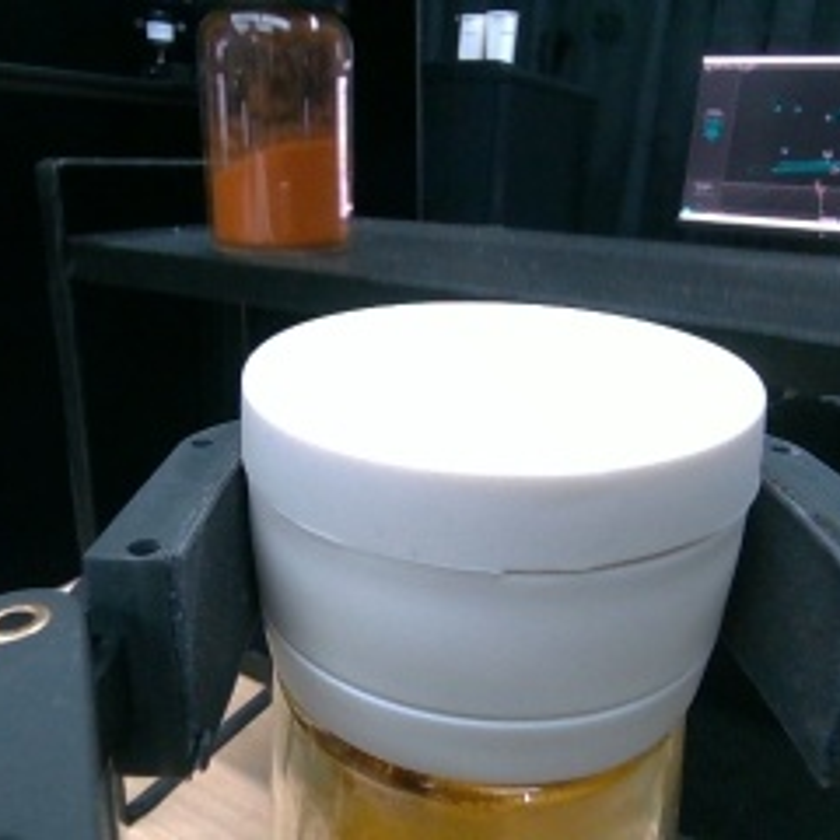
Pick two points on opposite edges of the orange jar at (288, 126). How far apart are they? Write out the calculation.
Real span ≈ 5.1 cm
Opposite edges: (204, 126), (348, 126)
Span in pixels = 348 - 204 = 144 px
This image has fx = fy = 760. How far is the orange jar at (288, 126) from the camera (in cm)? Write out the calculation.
Depth = focal length * real span / span in pixels = 760 * 5.1 / 144 = 26.9 cm
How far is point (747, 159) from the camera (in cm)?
181.9
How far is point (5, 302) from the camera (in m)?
1.169
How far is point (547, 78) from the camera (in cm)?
177.0
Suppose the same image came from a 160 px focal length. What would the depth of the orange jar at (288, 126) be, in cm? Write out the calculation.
Depth = focal length * real span / span in pixels = 160 * 5.1 / 144 = 5.7 cm
